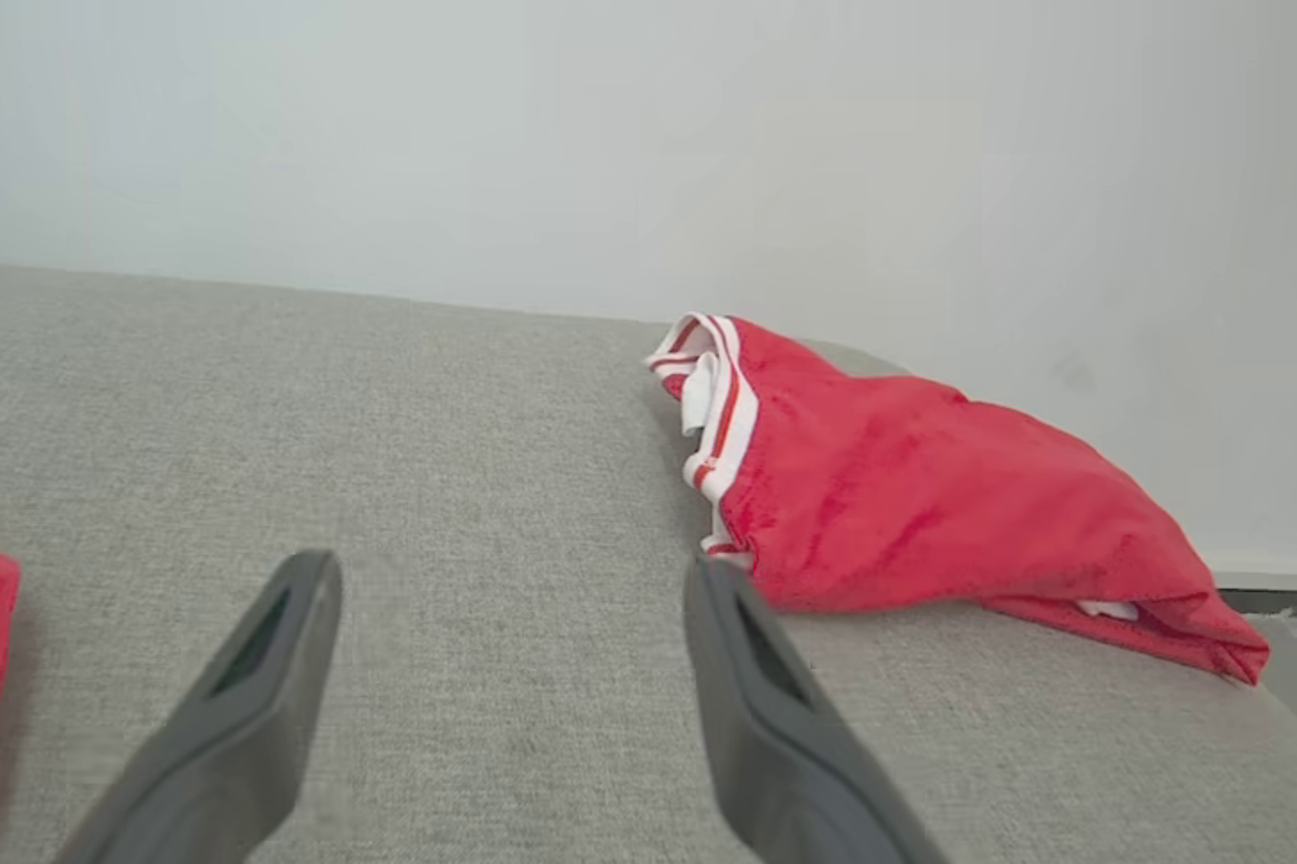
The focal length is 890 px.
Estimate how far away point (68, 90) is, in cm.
52.7
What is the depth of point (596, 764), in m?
0.209
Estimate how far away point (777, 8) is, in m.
0.551
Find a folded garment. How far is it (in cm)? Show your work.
Position in the image: (918, 498)
Endpoints: (700, 444), (1243, 620)
Size in the image = √((1243 - 700)² + (620 - 444)²) = 571 px
True size ≈ 19.3 cm
Depth = focal length × true size / size in the image = 890 × 19.3 / 571 = 30.1 cm
